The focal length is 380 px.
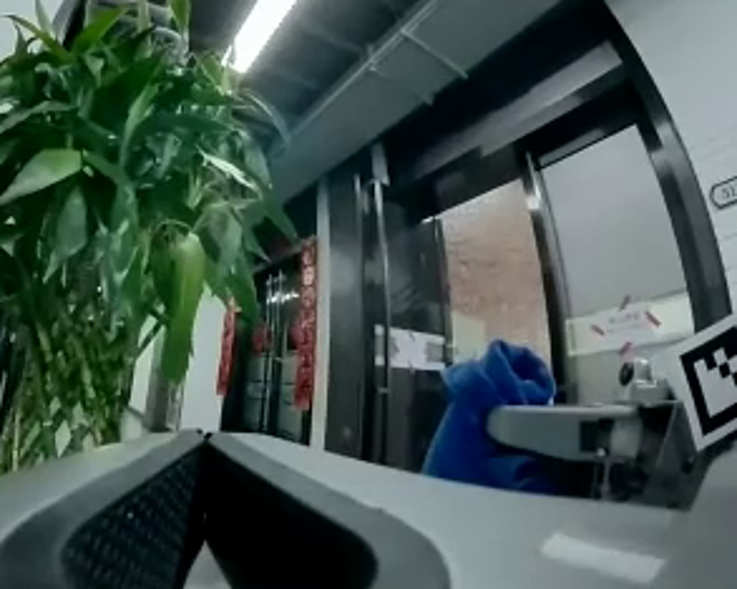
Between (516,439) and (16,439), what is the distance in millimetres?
678

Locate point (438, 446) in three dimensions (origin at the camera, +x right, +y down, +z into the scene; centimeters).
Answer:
(5.9, 11.6, 30.7)

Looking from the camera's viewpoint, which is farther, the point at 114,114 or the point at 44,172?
the point at 114,114

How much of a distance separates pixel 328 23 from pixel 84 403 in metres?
2.631

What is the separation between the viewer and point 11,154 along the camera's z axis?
0.318 metres

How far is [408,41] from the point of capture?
2.080 meters

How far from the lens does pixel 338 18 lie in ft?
7.182

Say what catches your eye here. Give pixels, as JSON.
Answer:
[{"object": "plant", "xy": [89, 215]}]

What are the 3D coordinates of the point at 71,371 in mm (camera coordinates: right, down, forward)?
(-423, 130, 443)

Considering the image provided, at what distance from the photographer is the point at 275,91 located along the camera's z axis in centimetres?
272.1

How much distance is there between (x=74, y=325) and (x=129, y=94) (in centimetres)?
36.4

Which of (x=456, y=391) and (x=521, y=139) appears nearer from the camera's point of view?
(x=456, y=391)

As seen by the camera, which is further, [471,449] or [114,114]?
[114,114]

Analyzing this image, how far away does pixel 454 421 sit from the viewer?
0.984ft

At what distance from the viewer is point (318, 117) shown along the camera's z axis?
2654mm

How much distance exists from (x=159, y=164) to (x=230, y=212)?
17.3cm

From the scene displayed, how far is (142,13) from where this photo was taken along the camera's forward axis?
0.447m

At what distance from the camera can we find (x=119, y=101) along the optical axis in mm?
427
